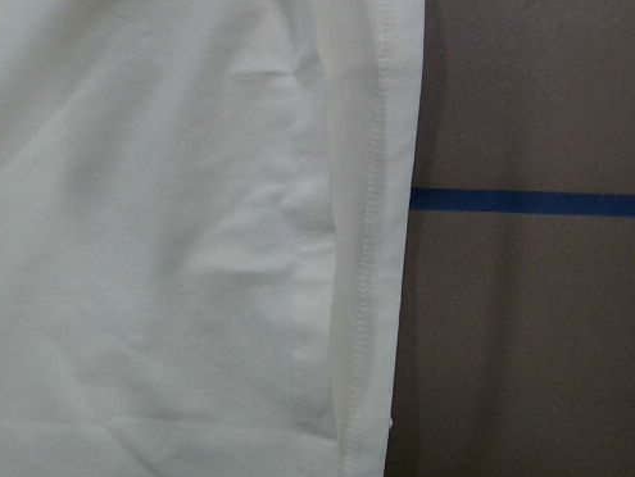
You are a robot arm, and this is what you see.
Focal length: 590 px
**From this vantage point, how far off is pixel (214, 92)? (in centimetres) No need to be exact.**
28

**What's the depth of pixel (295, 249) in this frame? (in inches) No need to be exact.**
11

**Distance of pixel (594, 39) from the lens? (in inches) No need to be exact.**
10

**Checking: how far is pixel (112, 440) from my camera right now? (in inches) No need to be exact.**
11

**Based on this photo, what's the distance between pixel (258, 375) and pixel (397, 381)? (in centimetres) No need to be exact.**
6

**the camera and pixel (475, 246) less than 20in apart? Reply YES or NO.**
YES

